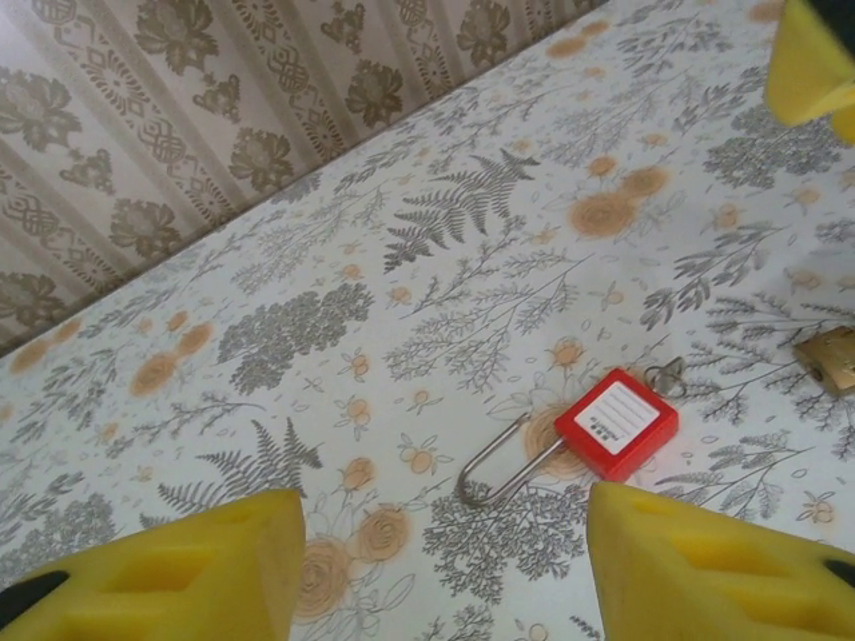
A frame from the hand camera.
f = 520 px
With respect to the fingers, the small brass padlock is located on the right.
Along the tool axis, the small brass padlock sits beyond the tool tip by fourteen centimetres.
